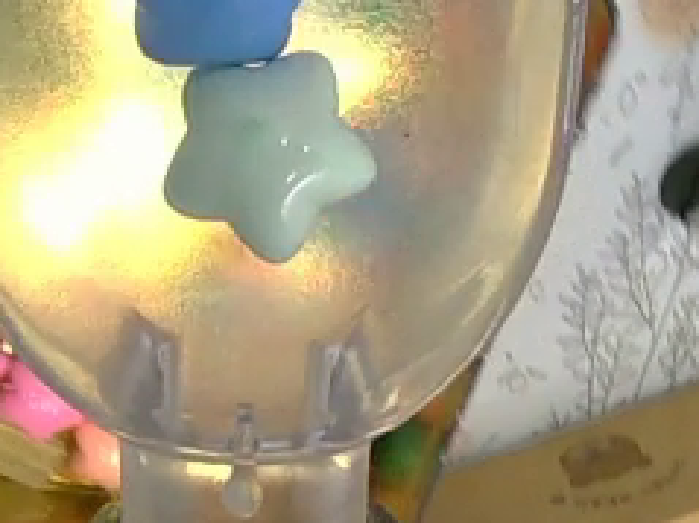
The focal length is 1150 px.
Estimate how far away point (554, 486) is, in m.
0.340
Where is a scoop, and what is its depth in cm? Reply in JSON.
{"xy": [252, 334], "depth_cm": 10.3}
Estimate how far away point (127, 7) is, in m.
0.091
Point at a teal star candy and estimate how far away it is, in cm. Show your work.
Location: (264, 159)
Edges: (218, 69), (302, 246)
Span in pixels = sqrt((302 - 218)^2 + (246 - 69)^2) = 196 px
Actual span: about 1.6 cm
Distance from the camera = focal length * actual span / span in pixels = 1150 * 1.6 / 196 = 9.4 cm
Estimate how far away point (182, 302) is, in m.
0.101
